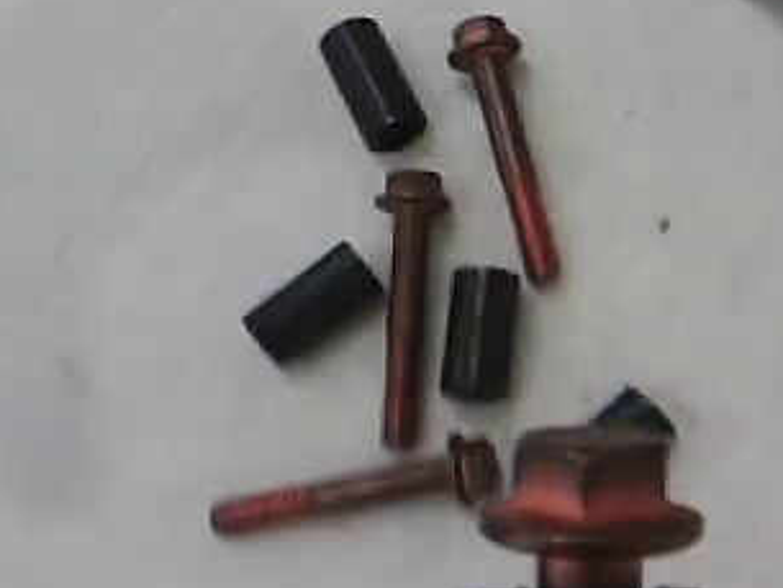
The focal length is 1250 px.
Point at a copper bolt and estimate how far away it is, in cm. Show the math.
Pixel: (483, 42)
Edge pixels: (471, 18), (559, 256)
Size in pixels = √((559 - 471)² + (256 - 18)²) = 254 px
Real size ≈ 6.6 cm
Depth = focal length · real size / size in pixels = 1250 · 6.6 / 254 = 32.5 cm
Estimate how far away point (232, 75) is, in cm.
34.5
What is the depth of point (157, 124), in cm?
34.3
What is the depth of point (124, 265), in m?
0.34
